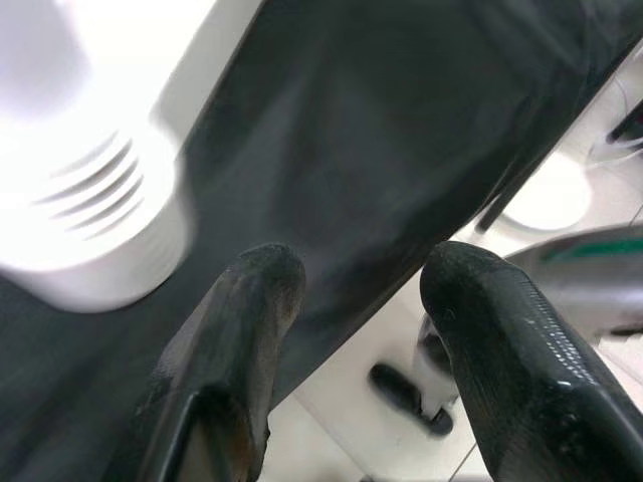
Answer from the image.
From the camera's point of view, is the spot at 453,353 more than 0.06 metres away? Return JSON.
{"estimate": true}

